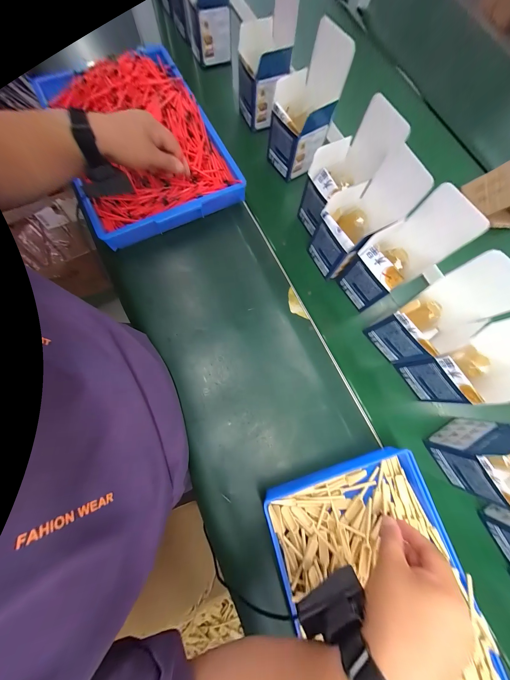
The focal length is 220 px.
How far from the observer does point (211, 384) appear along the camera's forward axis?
0.38 metres

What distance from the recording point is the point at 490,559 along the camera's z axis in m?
0.37

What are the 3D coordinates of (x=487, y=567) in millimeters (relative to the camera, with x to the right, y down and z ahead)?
(399, 390, 377)

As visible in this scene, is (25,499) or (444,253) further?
(444,253)

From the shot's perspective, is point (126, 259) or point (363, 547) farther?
point (126, 259)

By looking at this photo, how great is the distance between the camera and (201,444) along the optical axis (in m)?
0.35

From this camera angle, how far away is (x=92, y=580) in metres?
0.17

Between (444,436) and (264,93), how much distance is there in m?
0.73

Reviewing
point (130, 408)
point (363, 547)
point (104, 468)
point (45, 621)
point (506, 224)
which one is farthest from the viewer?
point (506, 224)

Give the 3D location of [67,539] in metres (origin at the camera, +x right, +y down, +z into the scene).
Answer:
(-0.140, 0.149, 0.164)

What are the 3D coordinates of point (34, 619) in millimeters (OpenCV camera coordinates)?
(-136, 173, 136)

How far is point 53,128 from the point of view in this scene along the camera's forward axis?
0.27 m

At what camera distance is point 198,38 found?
1.505 feet

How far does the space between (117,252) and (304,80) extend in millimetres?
484

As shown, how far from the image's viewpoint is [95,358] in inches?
10.11

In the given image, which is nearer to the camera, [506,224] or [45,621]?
[45,621]

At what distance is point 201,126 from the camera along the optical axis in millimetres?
417

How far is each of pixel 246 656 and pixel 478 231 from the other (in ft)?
1.78

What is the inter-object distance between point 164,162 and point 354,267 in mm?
373

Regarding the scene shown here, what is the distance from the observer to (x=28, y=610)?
13.5 cm

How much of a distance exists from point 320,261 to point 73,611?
1.656ft

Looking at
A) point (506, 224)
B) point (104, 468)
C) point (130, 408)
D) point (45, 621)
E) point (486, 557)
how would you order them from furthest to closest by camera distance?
1. point (506, 224)
2. point (486, 557)
3. point (130, 408)
4. point (104, 468)
5. point (45, 621)

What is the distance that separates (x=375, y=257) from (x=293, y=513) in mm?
413
